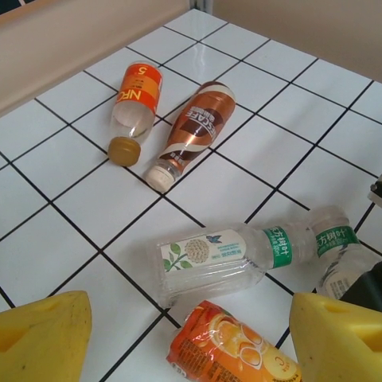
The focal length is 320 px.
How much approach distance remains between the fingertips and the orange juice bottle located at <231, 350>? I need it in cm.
8.9 cm

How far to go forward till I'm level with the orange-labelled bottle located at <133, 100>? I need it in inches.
13.9 in

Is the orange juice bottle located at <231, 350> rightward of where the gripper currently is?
yes

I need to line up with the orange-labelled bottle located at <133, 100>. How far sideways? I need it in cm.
7.2 cm to the left

